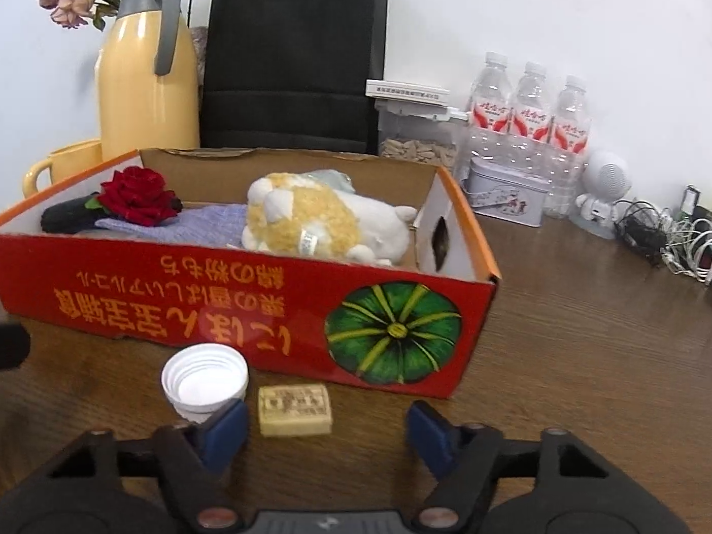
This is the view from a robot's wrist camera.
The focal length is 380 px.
1. Could you tell me the width of the small tan block near (291, 411)? Round it. Write numbers in words.
three centimetres
2. Which one is deeper in the image, the black paper bag near (296, 39) or the lavender cloth near (186, 230)?
the black paper bag
